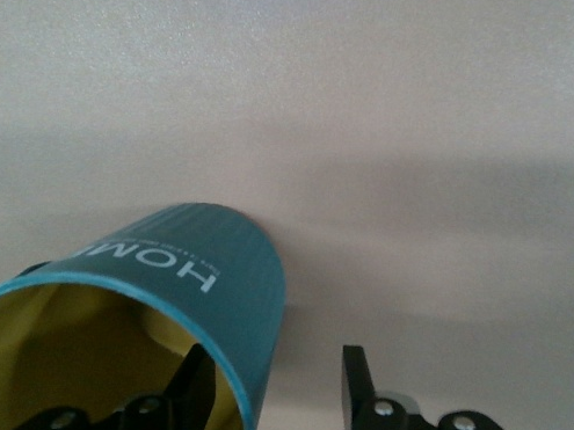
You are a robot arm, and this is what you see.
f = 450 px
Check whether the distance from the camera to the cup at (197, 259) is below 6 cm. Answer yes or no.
no
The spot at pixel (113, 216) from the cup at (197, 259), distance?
about 8.4 cm
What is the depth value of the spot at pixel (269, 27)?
about 17.8 cm
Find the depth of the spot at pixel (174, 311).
about 11.0 cm
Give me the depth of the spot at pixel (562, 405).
about 19.9 cm
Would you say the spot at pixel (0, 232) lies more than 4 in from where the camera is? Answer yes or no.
yes
